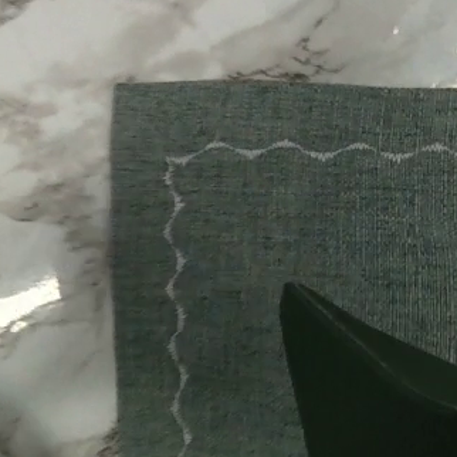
the dark grey napkin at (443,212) depth along approach from the fingertips (centimetres) ... 4
the dark grey napkin side relative to gripper (left/right) ... right
